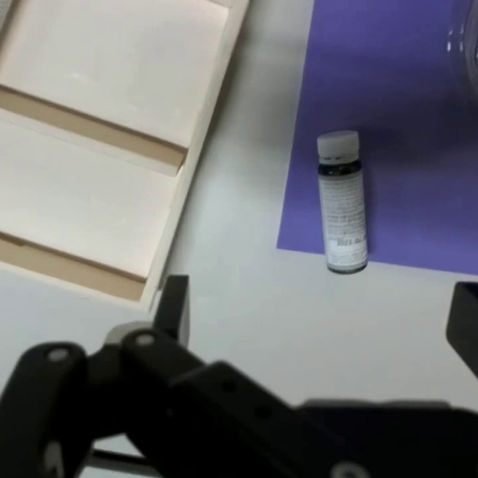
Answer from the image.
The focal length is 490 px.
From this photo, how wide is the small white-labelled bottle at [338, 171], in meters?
Best guess: 0.023 m.

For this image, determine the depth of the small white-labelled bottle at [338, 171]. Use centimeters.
I'd estimate 26.0 cm.

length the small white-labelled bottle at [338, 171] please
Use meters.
Approximately 0.080 m.

